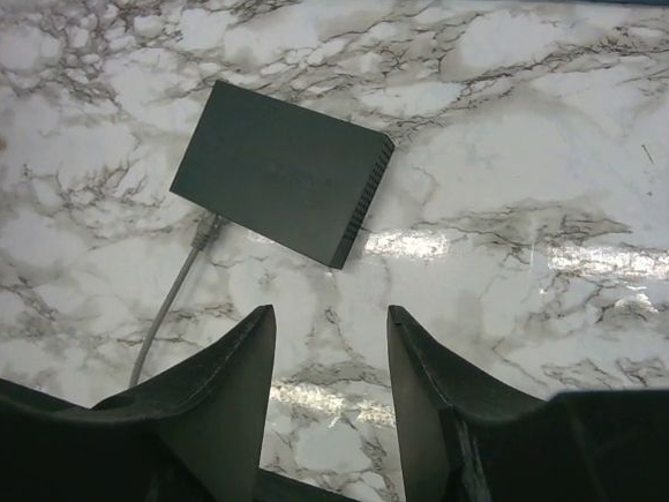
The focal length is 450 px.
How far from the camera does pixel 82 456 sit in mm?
47

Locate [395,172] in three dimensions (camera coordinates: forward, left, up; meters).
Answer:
(0.329, -0.044, 0.057)

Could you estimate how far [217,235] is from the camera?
38.0 cm

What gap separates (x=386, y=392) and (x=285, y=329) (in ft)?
0.296

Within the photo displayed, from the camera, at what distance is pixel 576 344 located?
27.1 centimetres

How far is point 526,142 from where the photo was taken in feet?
0.975

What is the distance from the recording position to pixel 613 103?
0.920 feet

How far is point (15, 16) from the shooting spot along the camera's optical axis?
52.2cm

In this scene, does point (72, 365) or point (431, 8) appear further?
point (72, 365)

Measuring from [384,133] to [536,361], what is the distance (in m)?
0.189

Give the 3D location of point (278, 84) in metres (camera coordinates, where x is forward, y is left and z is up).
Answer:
(0.377, 0.046, 0.137)

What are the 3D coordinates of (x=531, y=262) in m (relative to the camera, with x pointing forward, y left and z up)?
(0.287, -0.126, -0.007)

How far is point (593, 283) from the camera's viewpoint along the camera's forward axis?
0.891ft

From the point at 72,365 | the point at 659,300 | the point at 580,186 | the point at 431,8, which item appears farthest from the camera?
the point at 72,365

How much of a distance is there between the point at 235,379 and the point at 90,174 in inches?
16.58

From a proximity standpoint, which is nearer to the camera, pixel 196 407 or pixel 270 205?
pixel 196 407

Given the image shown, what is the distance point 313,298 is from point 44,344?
28.9 centimetres

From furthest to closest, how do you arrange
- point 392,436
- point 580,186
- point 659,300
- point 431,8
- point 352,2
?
point 352,2
point 431,8
point 392,436
point 580,186
point 659,300

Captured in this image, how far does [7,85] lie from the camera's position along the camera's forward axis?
1.682 ft

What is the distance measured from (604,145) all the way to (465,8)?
5.53 inches

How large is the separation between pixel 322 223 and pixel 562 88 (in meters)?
0.183

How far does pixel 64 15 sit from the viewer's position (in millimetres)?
491
